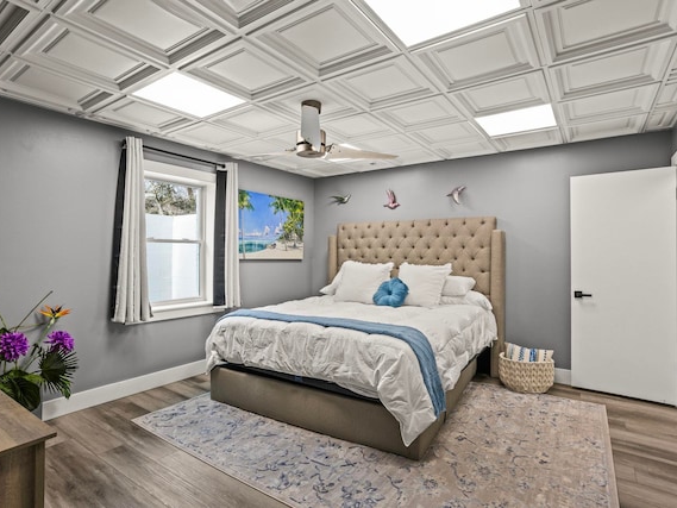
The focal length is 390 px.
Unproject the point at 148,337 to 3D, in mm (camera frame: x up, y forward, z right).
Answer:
(-806, 3765, -1842)

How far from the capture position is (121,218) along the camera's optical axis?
3493 millimetres

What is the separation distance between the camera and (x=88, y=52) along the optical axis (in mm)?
2263

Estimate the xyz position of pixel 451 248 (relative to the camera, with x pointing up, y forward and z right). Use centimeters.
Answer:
(7, 446, 131)

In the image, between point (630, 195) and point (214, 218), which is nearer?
point (630, 195)

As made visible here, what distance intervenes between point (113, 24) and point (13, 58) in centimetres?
84

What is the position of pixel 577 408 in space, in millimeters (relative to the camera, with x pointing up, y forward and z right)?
(-1293, 3198, 2001)

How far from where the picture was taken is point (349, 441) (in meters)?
2.63

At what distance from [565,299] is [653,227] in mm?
977

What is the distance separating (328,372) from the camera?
2.63m

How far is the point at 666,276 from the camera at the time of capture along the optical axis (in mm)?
3280

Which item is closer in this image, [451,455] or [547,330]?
[451,455]

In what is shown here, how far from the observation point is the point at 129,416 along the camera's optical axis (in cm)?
310

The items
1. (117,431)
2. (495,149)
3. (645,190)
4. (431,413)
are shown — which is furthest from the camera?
(495,149)

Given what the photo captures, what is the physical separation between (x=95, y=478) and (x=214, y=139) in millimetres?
2930

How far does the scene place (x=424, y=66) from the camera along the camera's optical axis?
233 centimetres

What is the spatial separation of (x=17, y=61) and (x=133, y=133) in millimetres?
1329

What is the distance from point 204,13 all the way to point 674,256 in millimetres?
3951

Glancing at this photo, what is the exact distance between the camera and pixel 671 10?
5.90 feet

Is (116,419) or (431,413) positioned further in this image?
(116,419)

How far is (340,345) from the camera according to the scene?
2629mm

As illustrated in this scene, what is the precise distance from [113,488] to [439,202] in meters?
4.01

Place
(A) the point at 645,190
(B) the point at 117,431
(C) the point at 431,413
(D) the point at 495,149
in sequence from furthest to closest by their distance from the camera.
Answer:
(D) the point at 495,149, (A) the point at 645,190, (B) the point at 117,431, (C) the point at 431,413
